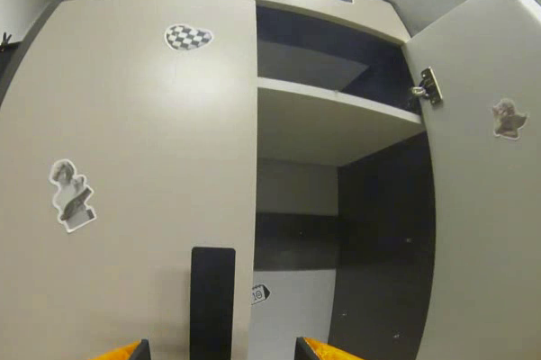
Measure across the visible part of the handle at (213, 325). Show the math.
True span ~ 2.9 cm
Opposite edges: (189, 324), (233, 326)
Span in the image = sqrt((233 - 189)**2 + (326 - 324)**2) = 44 px
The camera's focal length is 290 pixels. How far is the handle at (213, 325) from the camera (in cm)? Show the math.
Distance = focal length * true span / span in the image = 290 * 2.9 / 44 = 19.1 cm
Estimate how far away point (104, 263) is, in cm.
20.2
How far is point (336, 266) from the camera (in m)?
0.57
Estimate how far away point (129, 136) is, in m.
0.21
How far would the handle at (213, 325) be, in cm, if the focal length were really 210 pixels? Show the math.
Distance = focal length * true span / span in the image = 210 * 2.9 / 44 = 13.8 cm
